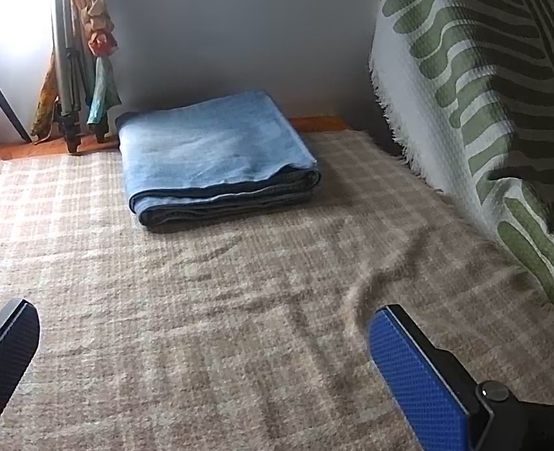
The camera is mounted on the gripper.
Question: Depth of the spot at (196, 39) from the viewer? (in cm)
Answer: 60.9 centimetres

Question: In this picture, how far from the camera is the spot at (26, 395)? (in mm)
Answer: 243 millimetres

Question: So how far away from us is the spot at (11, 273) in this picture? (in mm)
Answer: 339 millimetres

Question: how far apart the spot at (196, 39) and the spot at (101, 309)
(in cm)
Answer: 48.0 centimetres

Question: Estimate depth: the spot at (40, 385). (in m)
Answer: 0.254 metres

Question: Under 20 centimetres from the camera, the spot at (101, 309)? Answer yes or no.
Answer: no

